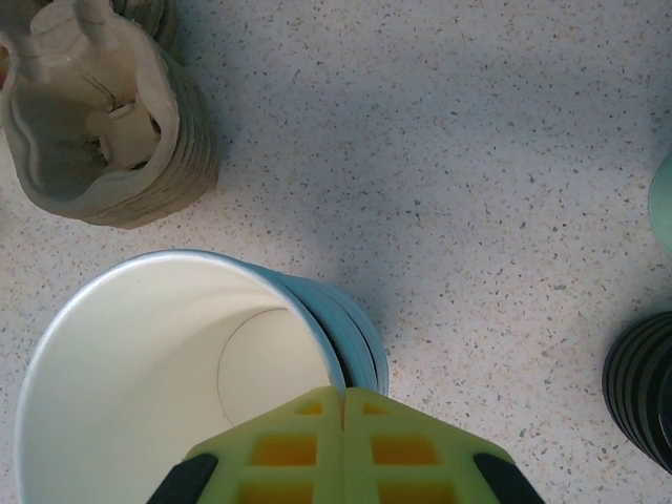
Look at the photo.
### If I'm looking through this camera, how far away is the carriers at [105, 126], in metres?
0.273 m

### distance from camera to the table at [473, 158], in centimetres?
28.7 cm

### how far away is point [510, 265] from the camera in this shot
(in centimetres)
27.4 cm

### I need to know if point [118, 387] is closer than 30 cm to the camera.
yes

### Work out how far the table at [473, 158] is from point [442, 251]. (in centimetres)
6.9 cm

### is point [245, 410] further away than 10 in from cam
no

